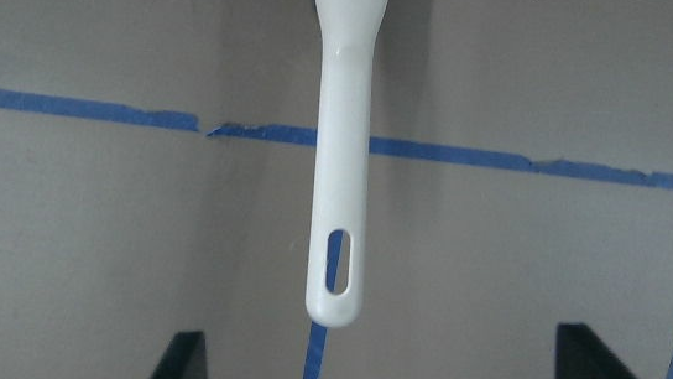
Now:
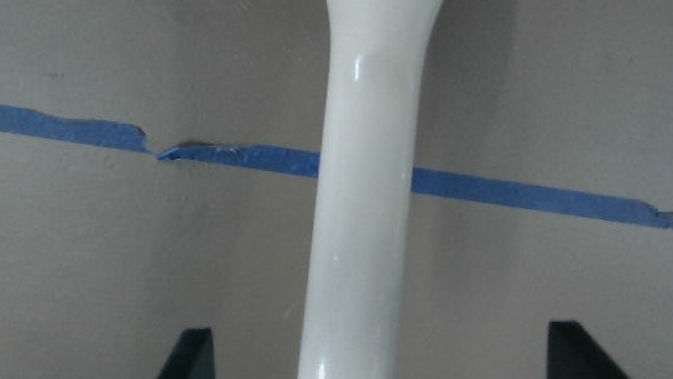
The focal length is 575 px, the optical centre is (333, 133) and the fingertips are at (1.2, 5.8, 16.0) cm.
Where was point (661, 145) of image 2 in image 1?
[527, 116]
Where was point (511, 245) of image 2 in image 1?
[439, 189]
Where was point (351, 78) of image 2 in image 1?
[335, 65]
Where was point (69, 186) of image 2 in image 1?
[146, 157]
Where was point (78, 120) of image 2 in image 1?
[155, 111]
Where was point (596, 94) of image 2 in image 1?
[483, 84]
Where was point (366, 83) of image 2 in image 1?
[344, 69]
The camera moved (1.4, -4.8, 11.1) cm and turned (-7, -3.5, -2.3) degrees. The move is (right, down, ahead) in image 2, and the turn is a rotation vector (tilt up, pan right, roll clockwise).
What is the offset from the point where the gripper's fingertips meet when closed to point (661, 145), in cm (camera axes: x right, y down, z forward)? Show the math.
In image 1: (527, 116)
Lens distortion: small
With the camera's turn undone = (527, 116) rotated by (7, 3.5, 2.3) degrees = (571, 53)
Parallax in y = 53 - 145 = -92 px
Pixels from centre = 53 - 133 = -80 px
Depth = (focal length * move down - pixels from centre * move ahead) / parallax = (575 * (-4.8) - (-80) * 11.1) / (-92) = (-2760 - (-888)) / (-92) = -1872 / (-92) = 20.3 cm
Right of the camera = (x - centre x) * depth / focal length = (661 - 333) * 20.3 / 575 = 11.6 cm
Down from the camera = (y - centre y) * depth / focal length = (145 - 133) * 20.3 / 575 = 0.4 cm
From the fingertips = (right, down, depth) - fingertips = (11.6, 0.4, 20.3) - (1.2, 5.8, 16.0) = (10.4, -5.4, 4.3) cm
Is that point where the fingertips would close? no
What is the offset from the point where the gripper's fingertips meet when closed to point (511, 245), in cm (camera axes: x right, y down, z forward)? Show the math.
In image 1: (439, 189)
Lens distortion: small
With the camera's turn undone = (439, 189) rotated by (7, 3.5, 2.3) degrees = (474, 124)
Parallax in y = 124 - 245 = -121 px
Pixels from centre = 124 - 133 = -9 px
Depth = (focal length * move down - pixels from centre * move ahead) / parallax = (575 * (-4.8) - (-9) * 11.1) / (-121) = (-2760 - (-99.9)) / (-121) = -2660.1 / (-121) = 22.0 cm
Right of the camera = (x - centre x) * depth / focal length = (511 - 333) * 22.0 / 575 = 6.8 cm
Down from the camera = (y - centre y) * depth / focal length = (245 - 133) * 22.0 / 575 = 4.3 cm
From the fingertips = (right, down, depth) - fingertips = (6.8, 4.3, 22.0) - (1.2, 5.8, 16.0) = (5.6, -1.5, 6.0) cm
Is that point where the fingertips would close? no
